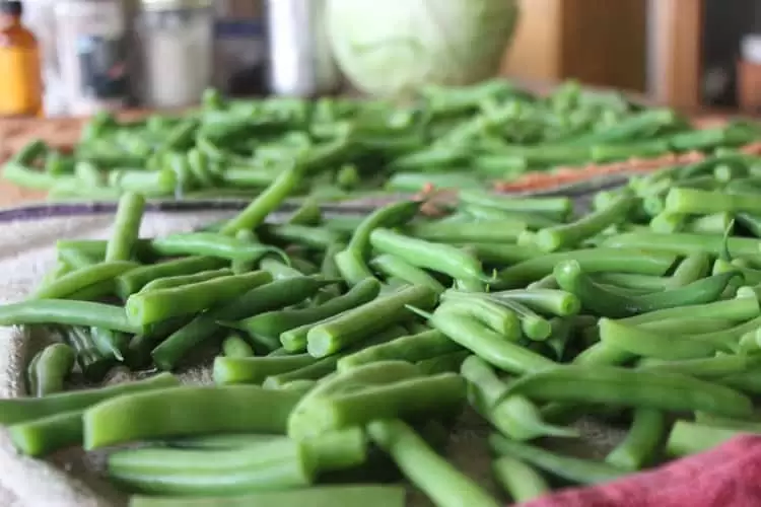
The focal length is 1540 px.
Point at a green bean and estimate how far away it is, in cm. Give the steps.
Location: (186, 402)
Edge pixels: (84, 424), (297, 400)
Size in the image = √((297 − 84)² + (424 − 400)²) = 214 px
Actual size ≈ 4.2 cm
Depth = focal length × actual size / size in the image = 1540 × 4.2 / 214 = 30.2 cm
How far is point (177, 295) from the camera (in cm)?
35.5
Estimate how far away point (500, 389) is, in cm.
31.3
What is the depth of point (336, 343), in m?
0.335
